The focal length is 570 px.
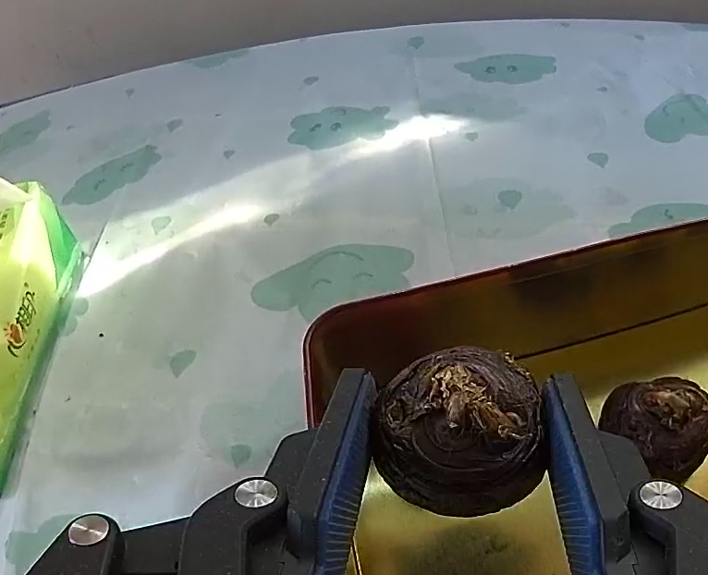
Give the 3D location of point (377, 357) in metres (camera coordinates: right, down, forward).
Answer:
(0.007, 0.022, 0.177)

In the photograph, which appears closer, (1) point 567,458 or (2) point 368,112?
(1) point 567,458

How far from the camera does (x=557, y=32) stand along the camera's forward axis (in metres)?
0.382

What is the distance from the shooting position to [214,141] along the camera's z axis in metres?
0.337

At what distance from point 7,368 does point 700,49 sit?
0.476 m

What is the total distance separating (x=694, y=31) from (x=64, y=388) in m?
0.490

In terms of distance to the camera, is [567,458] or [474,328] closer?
[567,458]

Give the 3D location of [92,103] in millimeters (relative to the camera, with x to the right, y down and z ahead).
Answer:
(-219, -141, 413)

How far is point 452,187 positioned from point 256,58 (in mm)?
230

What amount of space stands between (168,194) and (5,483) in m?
0.179

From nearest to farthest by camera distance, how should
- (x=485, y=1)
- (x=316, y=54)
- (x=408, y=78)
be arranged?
(x=408, y=78) < (x=316, y=54) < (x=485, y=1)

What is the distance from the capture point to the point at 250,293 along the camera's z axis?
0.795 feet

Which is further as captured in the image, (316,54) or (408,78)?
(316,54)

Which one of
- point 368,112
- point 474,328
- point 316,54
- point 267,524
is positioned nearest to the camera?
point 267,524

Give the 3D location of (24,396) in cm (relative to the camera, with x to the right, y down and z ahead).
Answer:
(-14.3, 4.8, 21.1)

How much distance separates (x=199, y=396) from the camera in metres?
0.209

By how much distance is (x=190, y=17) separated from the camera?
0.547 meters

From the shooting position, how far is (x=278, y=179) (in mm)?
298

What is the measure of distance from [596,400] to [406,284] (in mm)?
91

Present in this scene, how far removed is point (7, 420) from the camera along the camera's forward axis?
0.198m

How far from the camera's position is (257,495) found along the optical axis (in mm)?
84

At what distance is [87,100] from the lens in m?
0.423

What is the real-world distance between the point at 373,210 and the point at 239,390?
0.357 ft
